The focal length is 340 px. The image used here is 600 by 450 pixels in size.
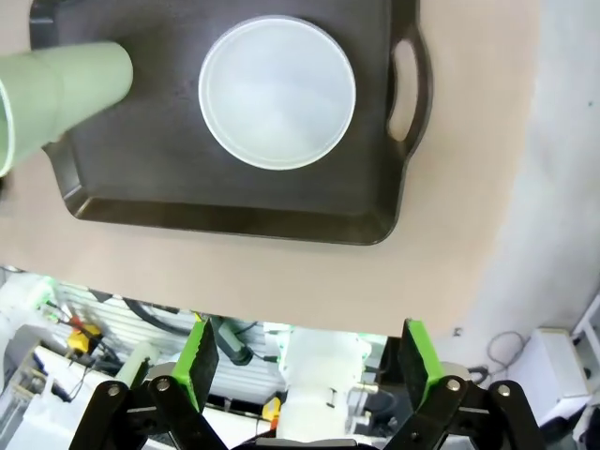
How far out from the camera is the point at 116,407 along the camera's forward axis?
82 mm

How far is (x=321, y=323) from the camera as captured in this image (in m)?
0.426

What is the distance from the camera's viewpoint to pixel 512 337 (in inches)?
63.76

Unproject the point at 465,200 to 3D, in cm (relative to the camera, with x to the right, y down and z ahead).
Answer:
(15.5, -3.1, 30.3)

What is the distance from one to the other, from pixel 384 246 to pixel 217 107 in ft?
0.694

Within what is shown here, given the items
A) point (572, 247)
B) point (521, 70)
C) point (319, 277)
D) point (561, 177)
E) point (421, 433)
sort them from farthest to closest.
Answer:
point (572, 247)
point (561, 177)
point (319, 277)
point (521, 70)
point (421, 433)

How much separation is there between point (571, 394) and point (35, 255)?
82.01 inches

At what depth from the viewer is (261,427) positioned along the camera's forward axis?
82.8 cm

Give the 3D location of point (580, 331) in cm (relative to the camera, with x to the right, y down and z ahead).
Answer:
(163.5, 58.5, 147.8)

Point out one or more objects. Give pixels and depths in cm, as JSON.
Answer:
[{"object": "pale bowl", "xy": [277, 92], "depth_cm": 24.5}]

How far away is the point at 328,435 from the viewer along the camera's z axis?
441 mm

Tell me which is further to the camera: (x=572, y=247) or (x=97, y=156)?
(x=572, y=247)

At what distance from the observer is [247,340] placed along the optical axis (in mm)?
702

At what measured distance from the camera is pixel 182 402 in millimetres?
87

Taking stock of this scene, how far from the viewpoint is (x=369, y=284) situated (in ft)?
1.240

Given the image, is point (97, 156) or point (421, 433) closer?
point (421, 433)

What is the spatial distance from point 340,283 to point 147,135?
0.264 m

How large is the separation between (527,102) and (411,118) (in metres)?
0.116
